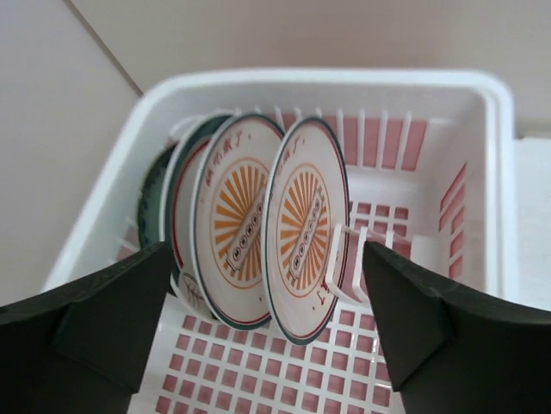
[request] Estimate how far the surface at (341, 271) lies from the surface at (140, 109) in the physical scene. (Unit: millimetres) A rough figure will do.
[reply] 243 millimetres
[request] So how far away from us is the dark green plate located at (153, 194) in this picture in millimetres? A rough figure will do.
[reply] 249 millimetres
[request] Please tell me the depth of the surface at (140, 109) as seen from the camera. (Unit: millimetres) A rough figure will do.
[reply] 313 millimetres
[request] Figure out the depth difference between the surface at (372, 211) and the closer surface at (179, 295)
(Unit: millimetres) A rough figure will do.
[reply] 138 millimetres
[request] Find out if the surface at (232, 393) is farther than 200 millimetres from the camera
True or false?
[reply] true
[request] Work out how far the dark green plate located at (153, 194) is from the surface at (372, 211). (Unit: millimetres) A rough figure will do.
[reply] 229 millimetres
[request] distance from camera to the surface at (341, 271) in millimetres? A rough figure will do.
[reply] 326 millimetres
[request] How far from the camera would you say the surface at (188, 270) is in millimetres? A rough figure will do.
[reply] 237 millimetres
